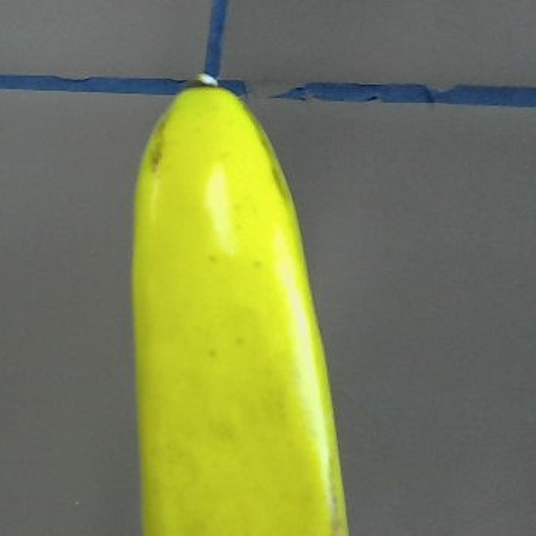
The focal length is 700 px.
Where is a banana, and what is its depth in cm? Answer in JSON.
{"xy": [245, 524], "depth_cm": 11.8}
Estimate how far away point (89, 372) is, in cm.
45.2
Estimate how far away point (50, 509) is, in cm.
46.1
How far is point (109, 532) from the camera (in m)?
0.443
